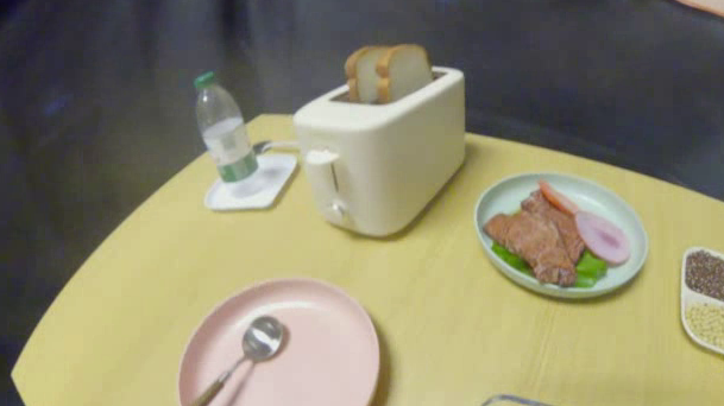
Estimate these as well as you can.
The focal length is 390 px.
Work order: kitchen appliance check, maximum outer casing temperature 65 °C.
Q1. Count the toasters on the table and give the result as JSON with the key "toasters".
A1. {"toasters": 1}

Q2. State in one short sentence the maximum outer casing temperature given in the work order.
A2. The maximum outer casing temperature is 65 °C.

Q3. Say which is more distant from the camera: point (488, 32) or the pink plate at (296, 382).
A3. point (488, 32)

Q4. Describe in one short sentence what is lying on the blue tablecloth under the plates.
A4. There is no blue tablecloth; the plates sit on a bare yellowish tabletop.

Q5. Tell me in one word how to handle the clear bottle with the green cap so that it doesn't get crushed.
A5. Gently

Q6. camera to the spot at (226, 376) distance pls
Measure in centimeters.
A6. 32.4 cm

